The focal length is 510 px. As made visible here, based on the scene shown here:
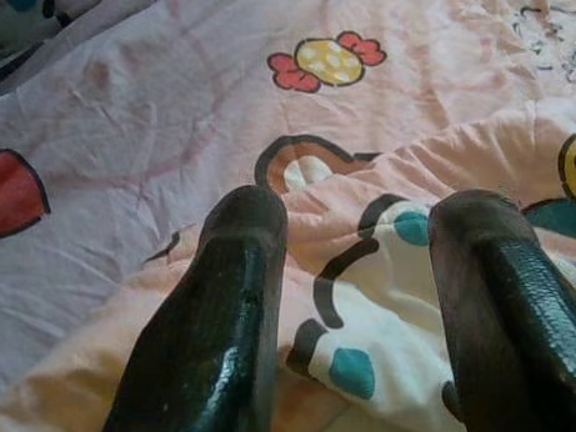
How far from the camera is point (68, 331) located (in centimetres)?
31.6

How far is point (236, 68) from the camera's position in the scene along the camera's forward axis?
44.3cm

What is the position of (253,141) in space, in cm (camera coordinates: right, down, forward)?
(-2.9, -6.1, 41.3)

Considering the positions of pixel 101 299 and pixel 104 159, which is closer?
pixel 101 299

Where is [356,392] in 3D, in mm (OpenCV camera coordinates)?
(32, 82, 239)

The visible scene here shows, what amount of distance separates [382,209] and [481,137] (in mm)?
104

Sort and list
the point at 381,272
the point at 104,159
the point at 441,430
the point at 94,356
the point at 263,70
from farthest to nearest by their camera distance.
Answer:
the point at 263,70
the point at 104,159
the point at 381,272
the point at 441,430
the point at 94,356

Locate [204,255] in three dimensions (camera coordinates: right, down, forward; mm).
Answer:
(-13, 6, 77)

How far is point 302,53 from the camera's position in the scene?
0.47m

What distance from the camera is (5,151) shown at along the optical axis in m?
0.35

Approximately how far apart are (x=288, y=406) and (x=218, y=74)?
0.28 m

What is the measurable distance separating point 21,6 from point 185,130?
9.16 inches

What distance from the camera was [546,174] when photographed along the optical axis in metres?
0.32

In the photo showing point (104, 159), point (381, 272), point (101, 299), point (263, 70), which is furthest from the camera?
point (263, 70)

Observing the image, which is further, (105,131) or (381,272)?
(105,131)

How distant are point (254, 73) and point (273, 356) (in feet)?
1.32

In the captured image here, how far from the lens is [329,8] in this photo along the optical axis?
50.8cm

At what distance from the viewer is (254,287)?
0.07 m

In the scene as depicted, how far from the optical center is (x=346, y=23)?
0.50 m

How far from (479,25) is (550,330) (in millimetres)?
546

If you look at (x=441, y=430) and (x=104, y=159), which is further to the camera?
(x=104, y=159)

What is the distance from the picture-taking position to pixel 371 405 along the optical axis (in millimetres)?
245

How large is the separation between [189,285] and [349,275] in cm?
22.5
